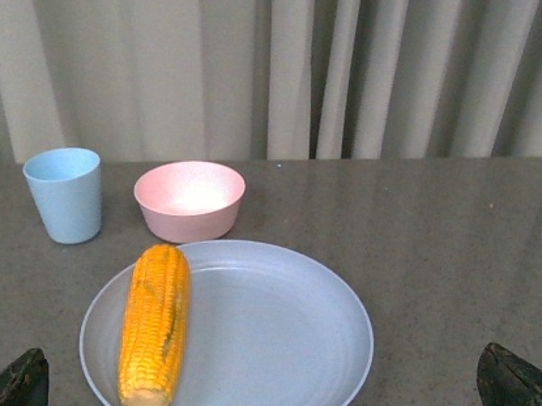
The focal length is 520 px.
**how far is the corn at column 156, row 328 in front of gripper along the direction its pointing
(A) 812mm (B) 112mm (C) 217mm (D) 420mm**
(C)

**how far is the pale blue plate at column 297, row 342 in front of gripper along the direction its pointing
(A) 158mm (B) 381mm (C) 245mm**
(C)

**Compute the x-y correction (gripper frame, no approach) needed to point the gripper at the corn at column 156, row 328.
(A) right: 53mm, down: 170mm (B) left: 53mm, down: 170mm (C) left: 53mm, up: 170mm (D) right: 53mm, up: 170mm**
(B)

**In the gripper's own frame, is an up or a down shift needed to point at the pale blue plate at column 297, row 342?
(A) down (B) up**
(A)

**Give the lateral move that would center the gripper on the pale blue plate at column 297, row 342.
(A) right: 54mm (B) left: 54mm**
(A)

